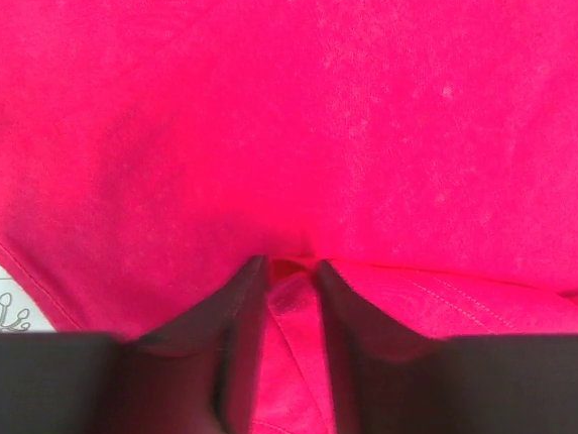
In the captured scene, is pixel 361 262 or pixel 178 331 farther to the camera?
pixel 361 262

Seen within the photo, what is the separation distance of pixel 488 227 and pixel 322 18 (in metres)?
0.10

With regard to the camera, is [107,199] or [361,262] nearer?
[107,199]

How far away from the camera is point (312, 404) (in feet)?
0.21

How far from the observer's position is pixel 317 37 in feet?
0.41

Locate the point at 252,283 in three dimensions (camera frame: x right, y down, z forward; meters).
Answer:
(-0.010, 0.019, 0.114)

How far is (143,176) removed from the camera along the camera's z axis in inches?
5.38

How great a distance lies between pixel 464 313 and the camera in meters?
0.16

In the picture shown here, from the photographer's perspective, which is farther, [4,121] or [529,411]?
[4,121]

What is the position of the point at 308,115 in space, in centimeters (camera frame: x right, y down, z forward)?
(0.7, -3.5, 13.6)

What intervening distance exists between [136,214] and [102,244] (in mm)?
18

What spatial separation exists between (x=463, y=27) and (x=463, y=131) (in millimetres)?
35

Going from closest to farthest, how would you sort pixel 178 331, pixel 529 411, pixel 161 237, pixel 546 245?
pixel 529 411 < pixel 178 331 < pixel 161 237 < pixel 546 245

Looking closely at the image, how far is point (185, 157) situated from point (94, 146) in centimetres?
3.0

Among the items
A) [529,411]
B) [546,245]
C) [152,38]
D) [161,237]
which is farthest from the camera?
[546,245]

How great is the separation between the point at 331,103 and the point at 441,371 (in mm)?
115

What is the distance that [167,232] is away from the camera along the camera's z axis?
0.476ft

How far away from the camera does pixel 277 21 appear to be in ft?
0.41

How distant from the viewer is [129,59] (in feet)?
0.40

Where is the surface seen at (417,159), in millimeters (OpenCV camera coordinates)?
(48, -21, 147)

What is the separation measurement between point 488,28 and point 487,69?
0.043 ft

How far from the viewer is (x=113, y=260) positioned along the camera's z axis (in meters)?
0.15

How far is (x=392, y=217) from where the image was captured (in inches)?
6.07
